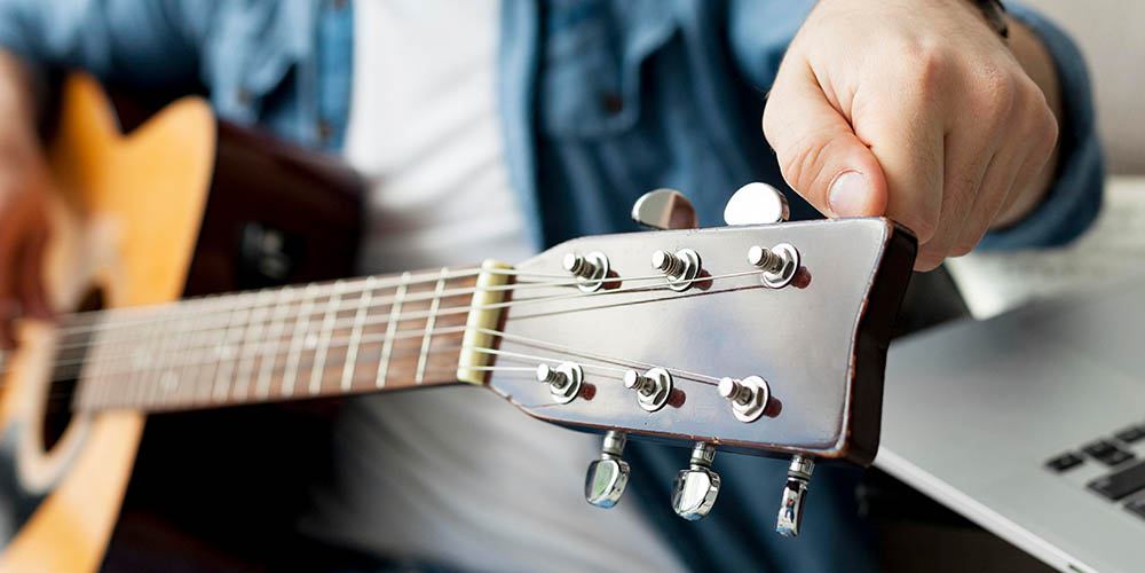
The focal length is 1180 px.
Seen from the camera, the guitar neck at <276, 344> lies at a depth of 72.6 centimeters.
Seen from the camera, the tuning peg at <794, 496> lies at a depth of 43.6 centimeters.
Seen from the camera, the guitar headstock at <711, 336> lies at a depth of 48.2 centimeters.
Seen from the camera, the point at <830, 432> lies at a depth of 43.2 centimeters.
Seen from the camera, the point at <186, 271> lies at a depth of 86.3 centimeters.
Seen from the camera, the point at <297, 445> lies at a depth of 91.0 centimeters.
